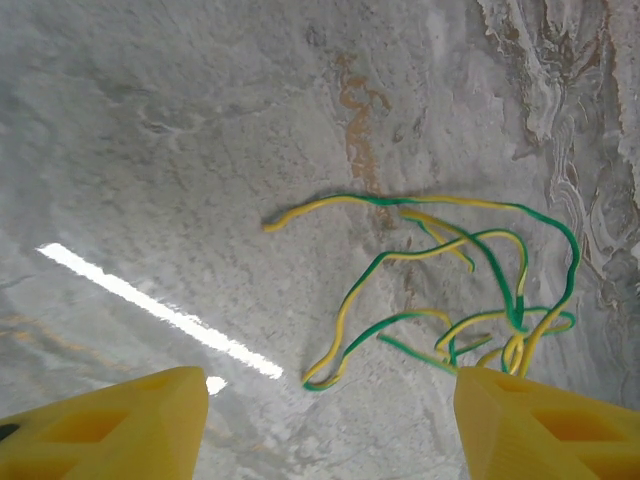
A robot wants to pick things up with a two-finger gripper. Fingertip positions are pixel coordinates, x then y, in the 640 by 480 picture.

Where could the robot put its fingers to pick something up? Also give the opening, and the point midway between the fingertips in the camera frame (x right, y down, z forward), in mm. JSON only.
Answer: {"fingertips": [[530, 297], [544, 333]], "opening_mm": 33, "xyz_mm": [119, 42, 217]}

